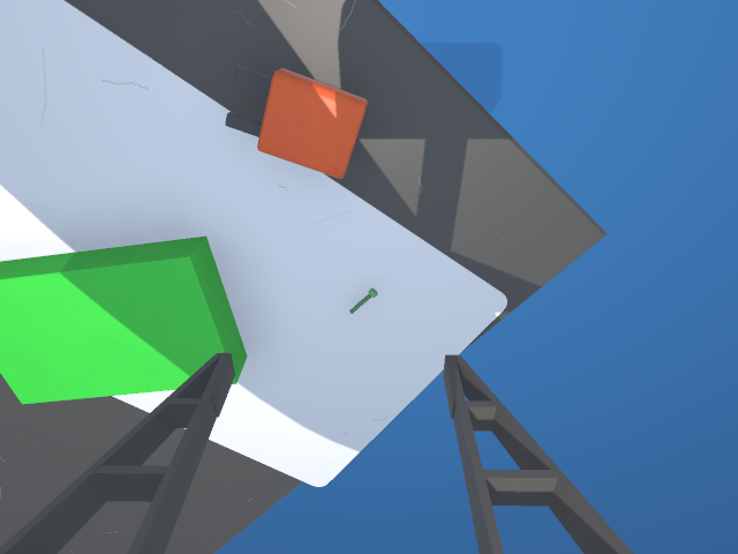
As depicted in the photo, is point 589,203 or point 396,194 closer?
point 396,194

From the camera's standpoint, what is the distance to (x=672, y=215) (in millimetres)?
902

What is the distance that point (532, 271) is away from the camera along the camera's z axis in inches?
10.78

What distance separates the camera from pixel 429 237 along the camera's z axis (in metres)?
0.26

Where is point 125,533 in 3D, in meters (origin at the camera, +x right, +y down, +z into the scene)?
(-0.225, 0.236, 0.414)

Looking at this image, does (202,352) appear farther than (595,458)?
No

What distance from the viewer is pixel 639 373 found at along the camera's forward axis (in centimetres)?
110.1

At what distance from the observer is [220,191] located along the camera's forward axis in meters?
0.25

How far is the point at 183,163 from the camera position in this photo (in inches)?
9.61

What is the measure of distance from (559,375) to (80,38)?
114.0cm

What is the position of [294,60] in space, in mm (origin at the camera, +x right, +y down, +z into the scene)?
(-36, -106, 219)

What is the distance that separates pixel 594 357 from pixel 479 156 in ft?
3.29

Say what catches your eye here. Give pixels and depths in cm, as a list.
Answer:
- bolt (364, 300): 28.0 cm
- box (113, 321): 26.1 cm
- plug (303, 120): 21.2 cm

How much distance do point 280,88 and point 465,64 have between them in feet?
2.19

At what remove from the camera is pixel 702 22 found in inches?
29.08

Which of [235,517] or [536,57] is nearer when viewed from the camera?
[235,517]

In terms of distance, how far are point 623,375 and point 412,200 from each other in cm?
108.2

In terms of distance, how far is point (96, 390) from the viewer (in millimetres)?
287
